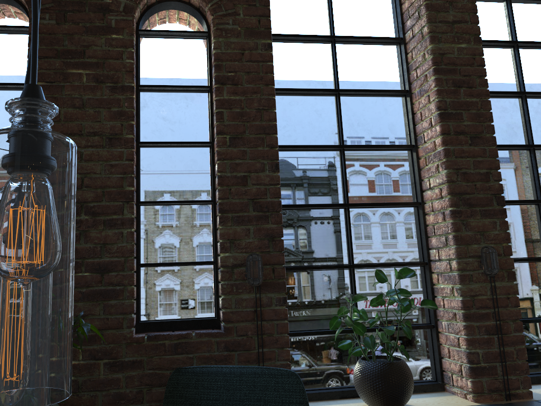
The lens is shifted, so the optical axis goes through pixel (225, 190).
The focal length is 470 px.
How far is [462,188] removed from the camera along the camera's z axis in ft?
8.04

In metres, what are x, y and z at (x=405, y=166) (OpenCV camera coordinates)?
(1.06, -0.15, 2.75)

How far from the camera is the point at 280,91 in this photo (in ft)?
8.87

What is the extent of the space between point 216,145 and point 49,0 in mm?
1116

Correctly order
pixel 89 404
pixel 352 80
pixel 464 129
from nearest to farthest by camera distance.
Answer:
pixel 89 404, pixel 464 129, pixel 352 80

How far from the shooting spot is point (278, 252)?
228 cm

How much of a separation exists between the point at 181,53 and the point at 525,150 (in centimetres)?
218

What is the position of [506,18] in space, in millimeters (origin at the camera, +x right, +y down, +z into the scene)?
(1820, -1120, 3029)

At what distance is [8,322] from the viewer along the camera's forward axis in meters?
0.35

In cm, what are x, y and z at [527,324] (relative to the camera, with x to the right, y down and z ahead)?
(173, 76, 267)

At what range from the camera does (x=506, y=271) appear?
2.41 metres

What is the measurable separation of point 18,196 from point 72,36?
7.28 ft

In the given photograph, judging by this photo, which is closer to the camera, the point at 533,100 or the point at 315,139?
the point at 315,139

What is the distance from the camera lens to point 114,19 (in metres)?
2.37

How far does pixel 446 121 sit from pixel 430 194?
0.41 m

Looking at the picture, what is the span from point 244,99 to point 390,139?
0.97 metres

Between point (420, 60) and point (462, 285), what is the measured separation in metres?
1.28

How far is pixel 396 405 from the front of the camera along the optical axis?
217cm

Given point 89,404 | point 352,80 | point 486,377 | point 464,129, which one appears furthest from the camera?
point 352,80

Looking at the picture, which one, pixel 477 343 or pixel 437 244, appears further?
pixel 437 244

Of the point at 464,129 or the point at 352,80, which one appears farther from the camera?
the point at 352,80

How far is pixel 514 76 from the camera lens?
2.96 m

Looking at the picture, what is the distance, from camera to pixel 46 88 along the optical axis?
7.45ft
